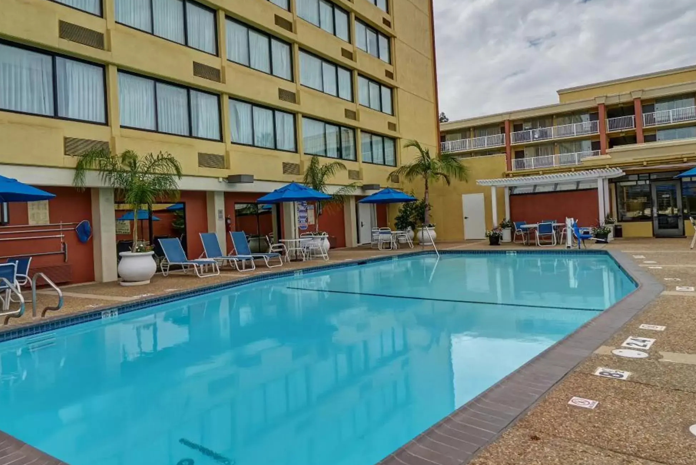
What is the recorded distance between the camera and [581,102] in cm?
3350

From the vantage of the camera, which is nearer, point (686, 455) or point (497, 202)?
point (686, 455)

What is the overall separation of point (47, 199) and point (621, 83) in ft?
123

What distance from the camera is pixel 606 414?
329cm

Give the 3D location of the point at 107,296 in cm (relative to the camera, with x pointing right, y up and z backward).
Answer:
(-453, -120, -912)

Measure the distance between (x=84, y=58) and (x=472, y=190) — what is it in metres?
16.7

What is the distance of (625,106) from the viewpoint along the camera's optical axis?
33.9 metres

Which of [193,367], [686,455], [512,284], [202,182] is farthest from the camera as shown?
[202,182]

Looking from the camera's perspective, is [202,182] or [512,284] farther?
[202,182]

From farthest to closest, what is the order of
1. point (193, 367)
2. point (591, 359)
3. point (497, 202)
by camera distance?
point (497, 202) > point (193, 367) > point (591, 359)

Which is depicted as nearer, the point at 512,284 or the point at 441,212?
the point at 512,284

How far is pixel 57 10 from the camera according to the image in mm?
10387

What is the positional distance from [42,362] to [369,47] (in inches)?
786

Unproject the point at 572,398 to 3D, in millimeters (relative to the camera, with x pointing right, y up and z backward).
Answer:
(1497, -1110, -3565)

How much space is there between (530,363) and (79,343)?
549cm

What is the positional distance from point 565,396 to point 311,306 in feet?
18.8

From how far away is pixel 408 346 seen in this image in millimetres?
6201

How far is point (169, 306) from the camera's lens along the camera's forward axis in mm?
8974

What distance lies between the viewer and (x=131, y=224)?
12.9 m

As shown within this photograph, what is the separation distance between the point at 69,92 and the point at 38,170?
6.59 feet

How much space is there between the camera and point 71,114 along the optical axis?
10807 millimetres

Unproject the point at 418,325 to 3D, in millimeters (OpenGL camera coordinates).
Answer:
(962, -1302, -7237)

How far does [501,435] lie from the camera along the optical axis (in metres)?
3.00
